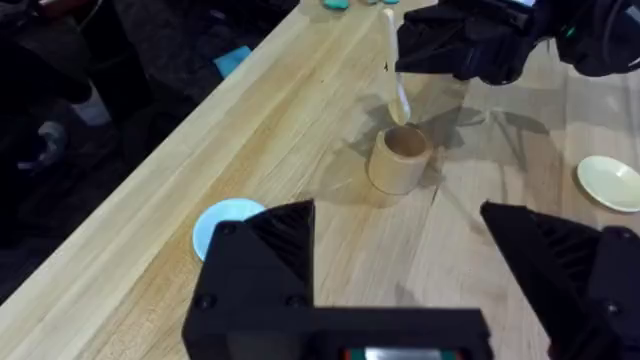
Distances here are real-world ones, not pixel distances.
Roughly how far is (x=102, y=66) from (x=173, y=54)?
88.7 centimetres

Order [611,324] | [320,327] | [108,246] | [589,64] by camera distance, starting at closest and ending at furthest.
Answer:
[320,327] < [611,324] < [108,246] < [589,64]

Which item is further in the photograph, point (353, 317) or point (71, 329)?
point (71, 329)

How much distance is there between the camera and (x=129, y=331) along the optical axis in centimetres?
31.0

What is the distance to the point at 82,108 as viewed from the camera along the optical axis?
122.9cm

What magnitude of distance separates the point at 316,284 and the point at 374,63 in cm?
36.0

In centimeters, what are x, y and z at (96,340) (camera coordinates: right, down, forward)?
(-18.4, 13.1, 30.4)

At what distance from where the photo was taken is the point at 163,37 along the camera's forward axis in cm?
192.3

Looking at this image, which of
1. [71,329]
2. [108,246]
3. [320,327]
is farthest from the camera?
[108,246]

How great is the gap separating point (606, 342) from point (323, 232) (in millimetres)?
273

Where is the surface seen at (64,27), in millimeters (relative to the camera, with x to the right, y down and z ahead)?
(-1485, -918, 2139)

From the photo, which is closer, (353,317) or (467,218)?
(353,317)

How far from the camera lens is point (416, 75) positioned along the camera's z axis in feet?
1.78

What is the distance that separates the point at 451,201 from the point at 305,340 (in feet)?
1.14

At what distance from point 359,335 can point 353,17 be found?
62.9 cm

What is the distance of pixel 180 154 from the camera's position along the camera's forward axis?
428 millimetres

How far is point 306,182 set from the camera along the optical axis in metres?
0.41

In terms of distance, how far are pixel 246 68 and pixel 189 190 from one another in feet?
0.73

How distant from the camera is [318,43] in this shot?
0.58 m

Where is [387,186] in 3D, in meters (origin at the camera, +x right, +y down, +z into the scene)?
(0.078, 0.003, 0.402)

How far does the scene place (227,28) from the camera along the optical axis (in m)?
2.00

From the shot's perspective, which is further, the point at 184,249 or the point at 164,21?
the point at 164,21

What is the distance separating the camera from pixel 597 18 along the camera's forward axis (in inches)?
13.72
